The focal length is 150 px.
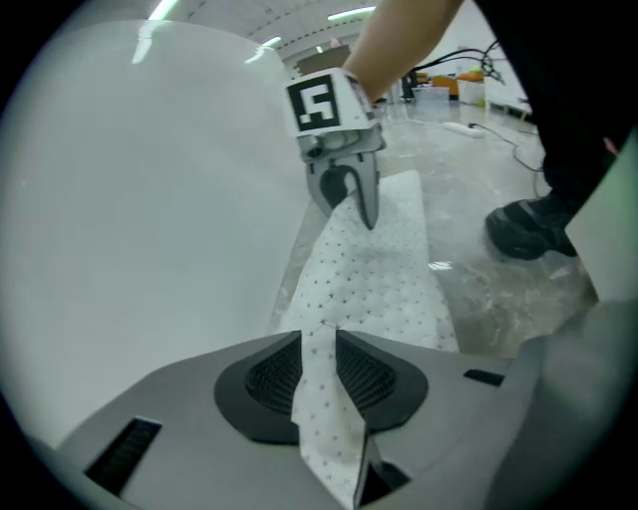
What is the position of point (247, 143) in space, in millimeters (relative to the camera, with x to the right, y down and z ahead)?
(-147, -239, 260)

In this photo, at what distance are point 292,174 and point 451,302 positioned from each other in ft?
1.605

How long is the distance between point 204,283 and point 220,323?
0.064 meters

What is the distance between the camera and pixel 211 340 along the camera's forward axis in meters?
0.172

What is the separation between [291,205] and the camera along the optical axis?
40.9 cm

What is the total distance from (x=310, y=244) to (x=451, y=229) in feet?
1.022

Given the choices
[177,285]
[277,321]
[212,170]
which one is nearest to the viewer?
[177,285]

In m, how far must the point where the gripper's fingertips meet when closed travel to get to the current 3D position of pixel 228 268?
0.186

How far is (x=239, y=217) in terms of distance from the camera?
0.246m

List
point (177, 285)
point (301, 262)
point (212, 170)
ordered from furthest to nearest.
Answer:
point (301, 262) → point (212, 170) → point (177, 285)

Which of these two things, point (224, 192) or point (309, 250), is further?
point (309, 250)

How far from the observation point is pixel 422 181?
1.137ft

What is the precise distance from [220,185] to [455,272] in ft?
1.320

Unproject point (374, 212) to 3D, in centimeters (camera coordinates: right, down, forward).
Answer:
(7.7, -6.0, 19.2)

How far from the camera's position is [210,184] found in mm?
192

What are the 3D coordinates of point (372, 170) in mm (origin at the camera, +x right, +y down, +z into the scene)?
(66, -103, 161)

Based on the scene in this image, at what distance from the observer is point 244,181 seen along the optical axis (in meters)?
0.257

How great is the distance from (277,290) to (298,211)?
243 mm

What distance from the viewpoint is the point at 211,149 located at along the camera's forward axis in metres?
0.187

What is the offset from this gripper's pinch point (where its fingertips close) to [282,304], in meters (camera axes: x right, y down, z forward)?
(-0.079, 0.045, 0.189)

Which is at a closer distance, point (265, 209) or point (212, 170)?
point (212, 170)

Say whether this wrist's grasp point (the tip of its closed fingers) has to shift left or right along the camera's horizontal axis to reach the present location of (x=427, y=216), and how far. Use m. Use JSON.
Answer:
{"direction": "right", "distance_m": 0.228}

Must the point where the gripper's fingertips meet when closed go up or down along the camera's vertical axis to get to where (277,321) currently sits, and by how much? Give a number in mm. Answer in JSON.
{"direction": "down", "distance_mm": 71}

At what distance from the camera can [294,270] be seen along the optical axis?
1.133ft

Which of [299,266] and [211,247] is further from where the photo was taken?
[299,266]

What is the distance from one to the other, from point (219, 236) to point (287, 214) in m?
0.209

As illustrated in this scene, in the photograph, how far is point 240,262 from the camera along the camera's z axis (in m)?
0.241
